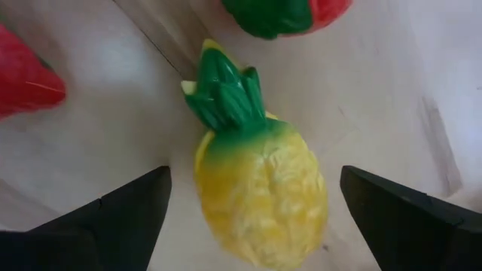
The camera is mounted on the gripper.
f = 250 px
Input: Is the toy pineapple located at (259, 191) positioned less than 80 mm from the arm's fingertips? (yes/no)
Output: yes
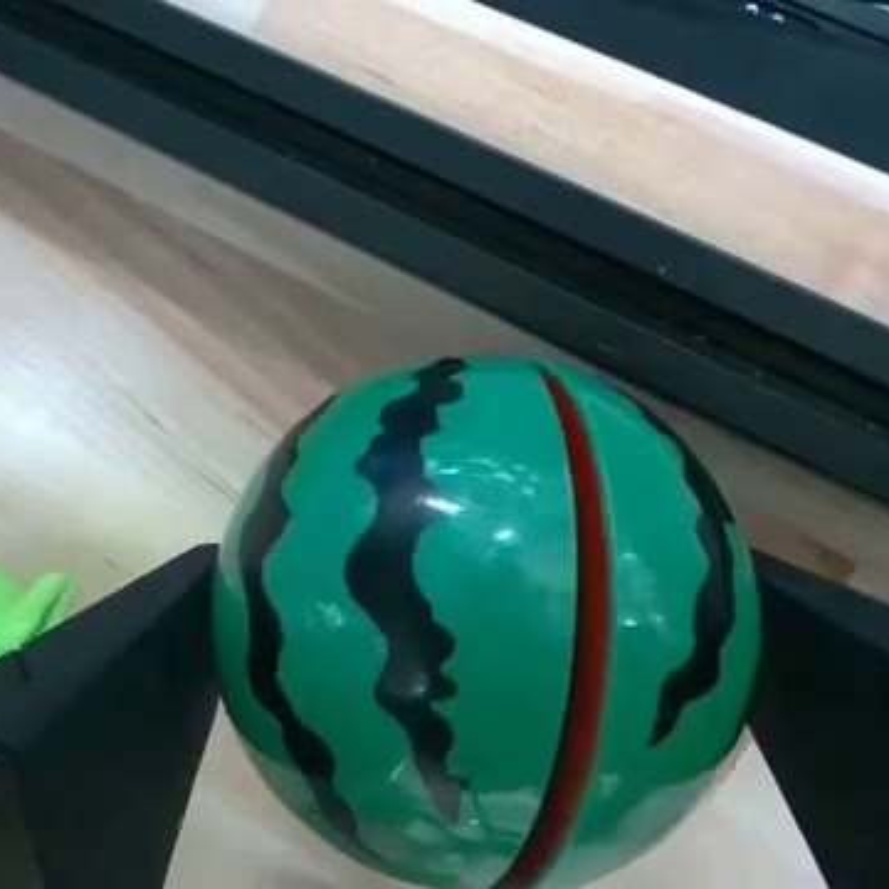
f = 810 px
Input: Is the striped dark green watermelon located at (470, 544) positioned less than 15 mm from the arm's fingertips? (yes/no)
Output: no
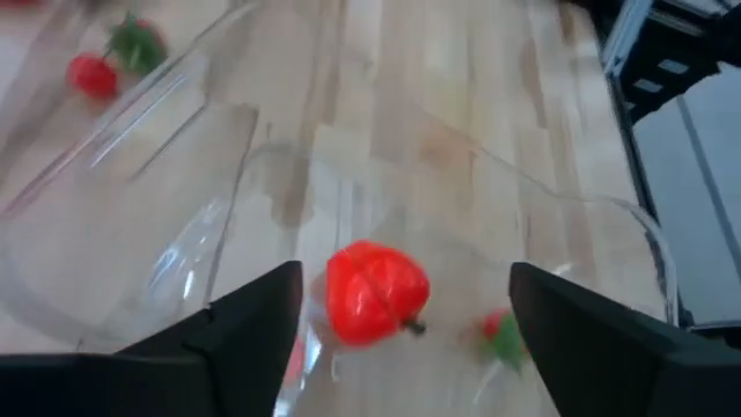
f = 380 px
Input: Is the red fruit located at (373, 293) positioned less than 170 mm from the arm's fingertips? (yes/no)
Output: yes
